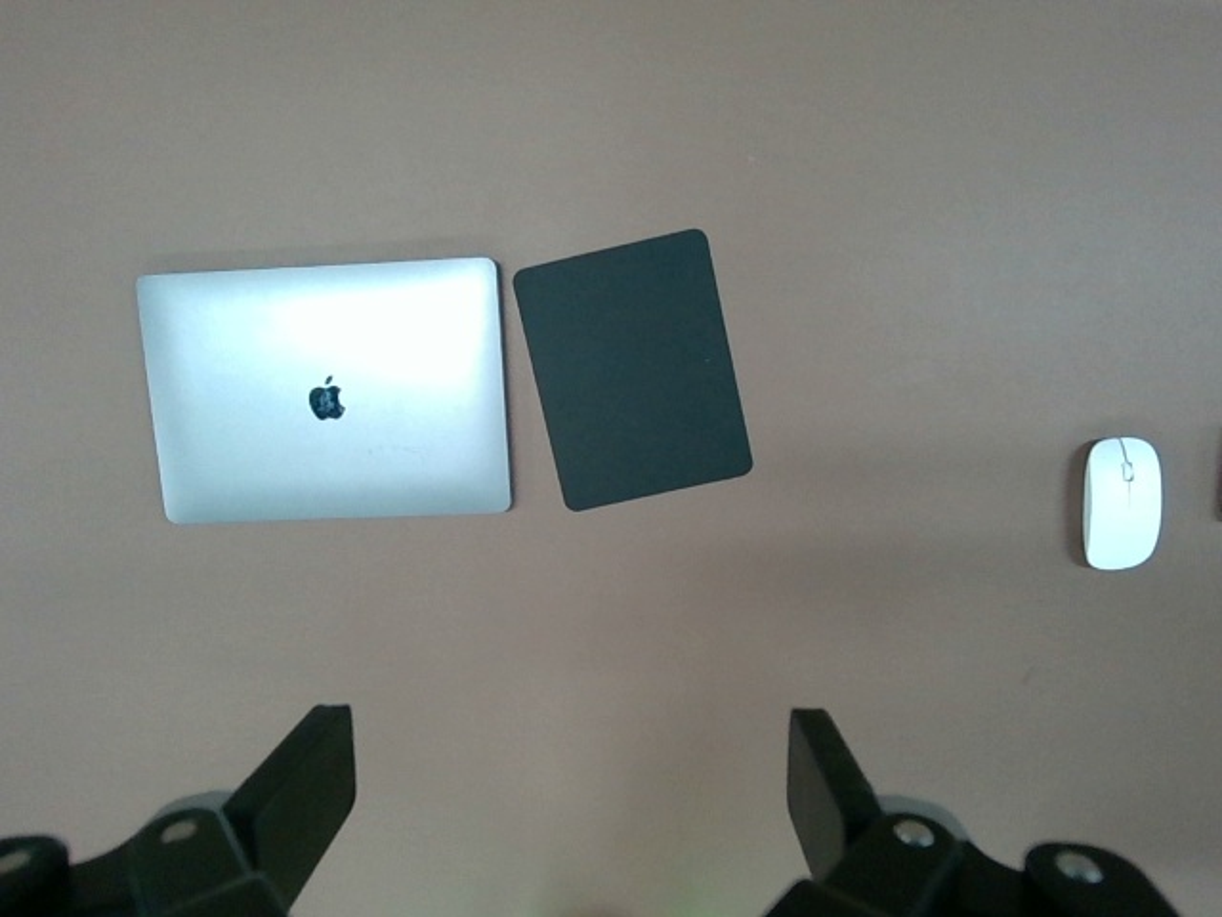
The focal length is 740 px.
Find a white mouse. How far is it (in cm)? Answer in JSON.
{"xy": [1121, 507], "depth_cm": 60.8}
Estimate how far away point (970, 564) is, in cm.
64.1
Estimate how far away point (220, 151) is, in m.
0.601
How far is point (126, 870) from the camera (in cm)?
9.8
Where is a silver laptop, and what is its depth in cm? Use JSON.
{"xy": [319, 392], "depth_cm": 61.9}
